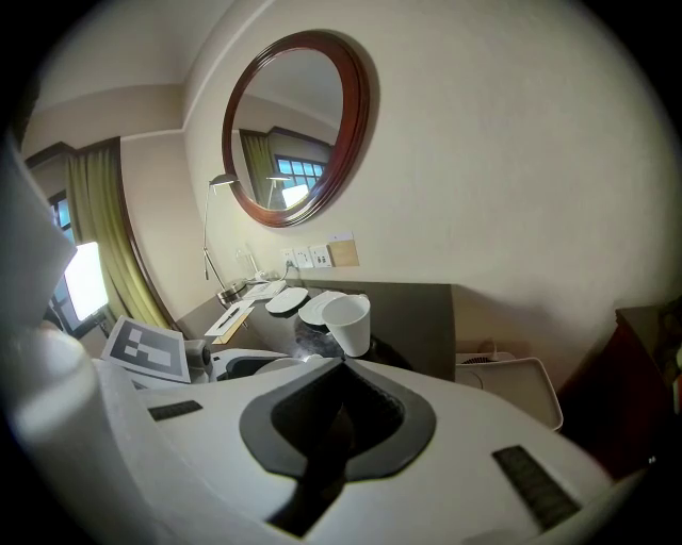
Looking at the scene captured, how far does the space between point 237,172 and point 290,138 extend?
41.3cm

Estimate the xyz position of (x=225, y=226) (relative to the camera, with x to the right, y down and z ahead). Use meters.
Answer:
(-0.795, -0.339, 0.916)

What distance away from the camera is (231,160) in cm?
61.2

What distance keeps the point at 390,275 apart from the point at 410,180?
279mm

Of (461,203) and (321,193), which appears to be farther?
(321,193)

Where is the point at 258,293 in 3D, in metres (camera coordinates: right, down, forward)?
(-0.360, 0.072, 0.635)

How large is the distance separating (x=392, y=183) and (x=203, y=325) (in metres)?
0.840

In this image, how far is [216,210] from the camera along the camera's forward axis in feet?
2.954

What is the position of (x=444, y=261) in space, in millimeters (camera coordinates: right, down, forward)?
(276, -41, 392)

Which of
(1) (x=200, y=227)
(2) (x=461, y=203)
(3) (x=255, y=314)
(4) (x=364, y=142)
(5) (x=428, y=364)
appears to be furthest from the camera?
(1) (x=200, y=227)

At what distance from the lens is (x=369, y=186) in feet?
1.335

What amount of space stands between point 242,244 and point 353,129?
34.37 inches

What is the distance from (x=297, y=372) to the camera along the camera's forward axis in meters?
0.090

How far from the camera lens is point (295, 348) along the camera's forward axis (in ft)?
1.084

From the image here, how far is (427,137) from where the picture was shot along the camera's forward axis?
0.916 ft

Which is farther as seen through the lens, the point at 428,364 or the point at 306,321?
the point at 306,321

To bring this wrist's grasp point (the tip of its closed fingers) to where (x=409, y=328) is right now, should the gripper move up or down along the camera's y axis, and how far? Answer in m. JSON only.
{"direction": "down", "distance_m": 0.054}

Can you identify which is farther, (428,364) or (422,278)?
(422,278)

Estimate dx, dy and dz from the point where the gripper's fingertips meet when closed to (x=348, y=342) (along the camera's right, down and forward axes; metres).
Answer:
(0.017, 0.054, 0.142)

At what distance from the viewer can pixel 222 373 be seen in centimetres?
12.8

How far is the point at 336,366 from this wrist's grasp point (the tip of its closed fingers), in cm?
1.2

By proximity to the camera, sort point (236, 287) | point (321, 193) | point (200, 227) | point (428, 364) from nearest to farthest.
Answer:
point (428, 364) < point (321, 193) < point (236, 287) < point (200, 227)

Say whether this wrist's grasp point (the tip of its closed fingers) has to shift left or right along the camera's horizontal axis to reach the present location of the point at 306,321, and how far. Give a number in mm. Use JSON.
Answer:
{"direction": "left", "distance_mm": 87}

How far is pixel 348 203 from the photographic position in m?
0.459

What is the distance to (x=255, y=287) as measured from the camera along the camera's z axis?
0.696 meters

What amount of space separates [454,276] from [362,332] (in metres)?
0.328

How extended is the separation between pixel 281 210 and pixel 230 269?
927mm
